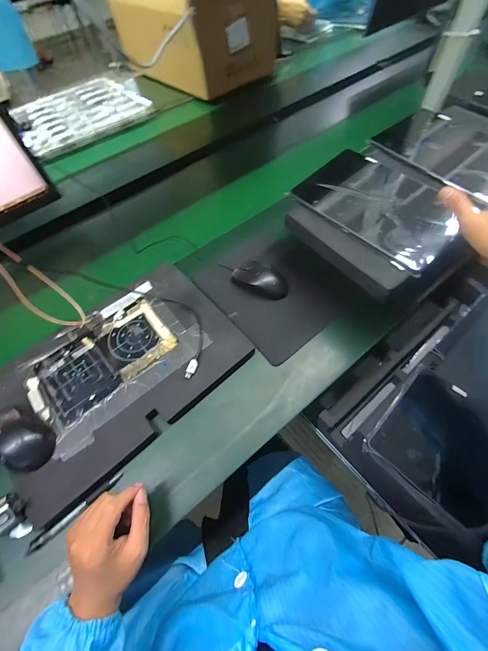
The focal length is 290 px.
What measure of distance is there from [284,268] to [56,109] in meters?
1.022

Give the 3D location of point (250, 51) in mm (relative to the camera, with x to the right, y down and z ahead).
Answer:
(22, -902, 949)

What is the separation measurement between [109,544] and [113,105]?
121.0 centimetres

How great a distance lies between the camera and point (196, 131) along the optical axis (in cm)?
97.6

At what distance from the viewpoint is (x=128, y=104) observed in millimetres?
964

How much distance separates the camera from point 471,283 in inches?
25.42

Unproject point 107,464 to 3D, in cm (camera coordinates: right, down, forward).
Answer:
(-19.0, 19.4, 40.2)

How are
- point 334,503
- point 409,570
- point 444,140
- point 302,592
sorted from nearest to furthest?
point 409,570 → point 302,592 → point 334,503 → point 444,140

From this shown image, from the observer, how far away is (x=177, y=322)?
51.4 centimetres

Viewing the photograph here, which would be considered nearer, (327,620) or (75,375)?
(327,620)

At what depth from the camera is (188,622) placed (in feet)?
1.134

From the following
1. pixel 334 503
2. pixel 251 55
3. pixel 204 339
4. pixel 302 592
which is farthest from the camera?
pixel 251 55

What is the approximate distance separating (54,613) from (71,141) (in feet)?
3.548

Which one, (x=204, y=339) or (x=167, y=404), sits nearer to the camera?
(x=167, y=404)

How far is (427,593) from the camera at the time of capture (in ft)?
0.716

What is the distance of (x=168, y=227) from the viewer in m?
0.661

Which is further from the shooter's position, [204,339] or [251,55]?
[251,55]

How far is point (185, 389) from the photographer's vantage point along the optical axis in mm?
456

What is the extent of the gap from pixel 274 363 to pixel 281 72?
1116 mm

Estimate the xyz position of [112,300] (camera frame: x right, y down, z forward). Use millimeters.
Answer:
(-248, -47, 543)

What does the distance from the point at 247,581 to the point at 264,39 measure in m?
1.394

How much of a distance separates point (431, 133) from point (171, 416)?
3.548 ft

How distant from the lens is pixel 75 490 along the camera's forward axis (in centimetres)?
38.5
